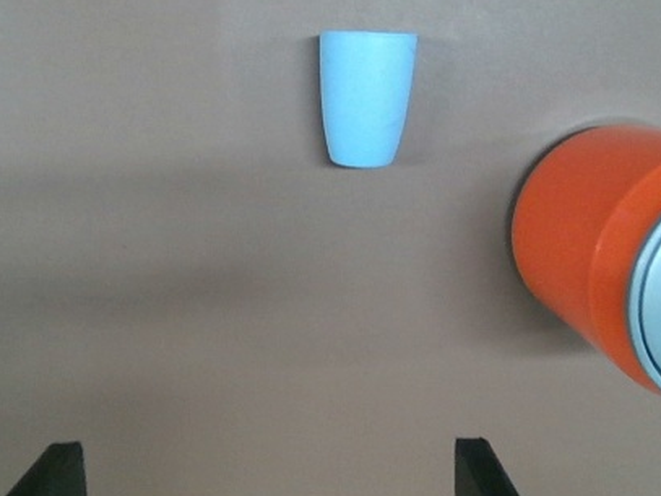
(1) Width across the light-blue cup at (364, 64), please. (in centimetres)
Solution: 6.8 cm
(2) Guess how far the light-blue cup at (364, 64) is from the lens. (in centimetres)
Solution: 47.4 cm
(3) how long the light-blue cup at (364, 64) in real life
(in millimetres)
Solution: 105 mm
